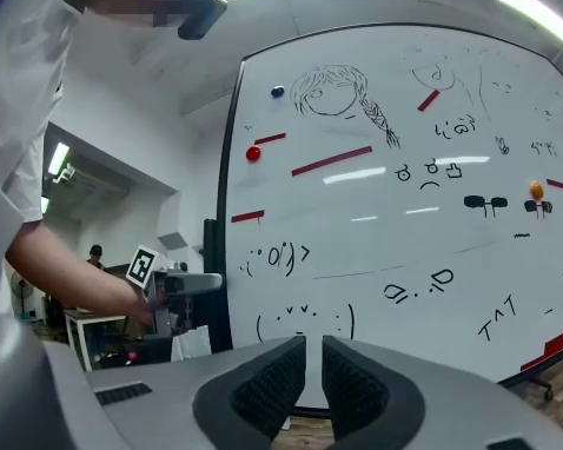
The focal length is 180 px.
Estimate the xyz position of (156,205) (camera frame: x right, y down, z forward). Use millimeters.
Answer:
(-1987, -346, 2663)

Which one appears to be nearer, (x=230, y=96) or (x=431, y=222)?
(x=431, y=222)

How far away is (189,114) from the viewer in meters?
2.22

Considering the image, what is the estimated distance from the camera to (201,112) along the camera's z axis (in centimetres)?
222.7

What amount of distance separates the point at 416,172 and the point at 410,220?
3.69 inches

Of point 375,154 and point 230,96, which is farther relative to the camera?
point 230,96

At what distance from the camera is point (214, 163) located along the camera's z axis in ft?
7.71

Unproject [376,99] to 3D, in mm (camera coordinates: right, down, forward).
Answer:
(196, -289, 331)

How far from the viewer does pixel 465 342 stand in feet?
0.51

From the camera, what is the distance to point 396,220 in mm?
255

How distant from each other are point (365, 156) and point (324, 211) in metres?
0.13

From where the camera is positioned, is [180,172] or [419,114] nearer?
[419,114]

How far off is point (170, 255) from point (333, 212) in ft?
7.85

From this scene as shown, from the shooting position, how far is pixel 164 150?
1.94m

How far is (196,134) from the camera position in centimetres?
247.9

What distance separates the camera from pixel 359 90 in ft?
1.16

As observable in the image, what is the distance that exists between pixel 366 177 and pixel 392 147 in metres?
0.08

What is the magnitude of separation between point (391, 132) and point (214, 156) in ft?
8.14

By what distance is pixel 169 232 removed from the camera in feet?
6.54

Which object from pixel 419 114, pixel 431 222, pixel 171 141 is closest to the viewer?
pixel 431 222

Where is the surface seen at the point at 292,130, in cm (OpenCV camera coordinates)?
(2.0, -21.2, 38.5)

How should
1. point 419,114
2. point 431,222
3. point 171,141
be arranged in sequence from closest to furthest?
point 431,222 < point 419,114 < point 171,141

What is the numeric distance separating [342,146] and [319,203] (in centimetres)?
12.6
